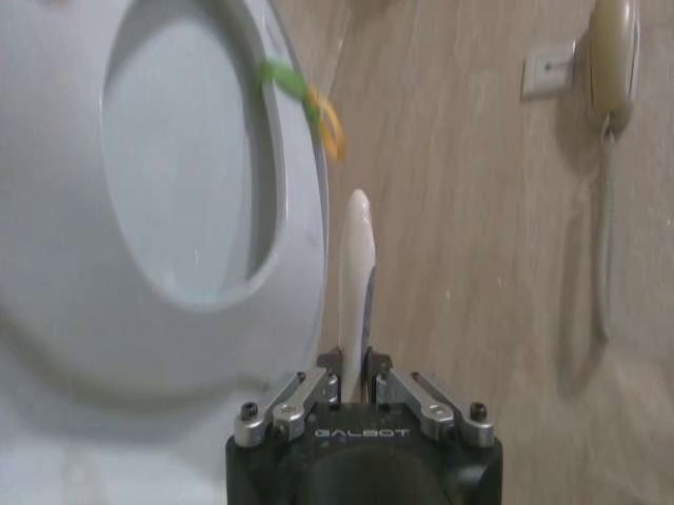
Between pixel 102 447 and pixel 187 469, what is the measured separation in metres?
0.078

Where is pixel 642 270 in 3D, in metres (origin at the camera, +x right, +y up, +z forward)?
(0.476, -0.019, 0.535)

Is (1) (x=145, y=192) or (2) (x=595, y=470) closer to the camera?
(1) (x=145, y=192)

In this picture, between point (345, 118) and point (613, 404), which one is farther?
point (345, 118)

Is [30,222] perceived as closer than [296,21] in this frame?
Yes

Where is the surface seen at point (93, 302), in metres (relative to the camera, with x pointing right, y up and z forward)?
(-0.193, -0.028, 0.267)

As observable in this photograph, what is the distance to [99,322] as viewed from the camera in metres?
0.274

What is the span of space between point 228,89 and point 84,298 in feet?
0.923

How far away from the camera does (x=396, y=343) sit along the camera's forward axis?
72.5cm

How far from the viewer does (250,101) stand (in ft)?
1.571

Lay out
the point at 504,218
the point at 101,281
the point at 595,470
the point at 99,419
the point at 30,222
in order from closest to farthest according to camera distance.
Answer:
the point at 30,222, the point at 101,281, the point at 99,419, the point at 595,470, the point at 504,218

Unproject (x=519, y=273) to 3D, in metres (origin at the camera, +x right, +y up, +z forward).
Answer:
(0.334, -0.025, 0.634)

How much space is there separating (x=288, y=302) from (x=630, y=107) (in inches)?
25.51

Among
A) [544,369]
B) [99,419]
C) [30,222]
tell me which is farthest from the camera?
[544,369]

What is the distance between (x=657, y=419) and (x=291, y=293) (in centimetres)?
52.4

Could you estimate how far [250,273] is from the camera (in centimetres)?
41.8

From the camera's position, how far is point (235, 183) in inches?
17.90

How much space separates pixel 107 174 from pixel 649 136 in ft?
2.581

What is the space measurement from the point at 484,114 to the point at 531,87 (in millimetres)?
97

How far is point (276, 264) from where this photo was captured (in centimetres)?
39.3

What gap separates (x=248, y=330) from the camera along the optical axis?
38.8 centimetres

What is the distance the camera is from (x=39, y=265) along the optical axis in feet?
0.782

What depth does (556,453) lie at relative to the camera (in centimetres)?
52.3
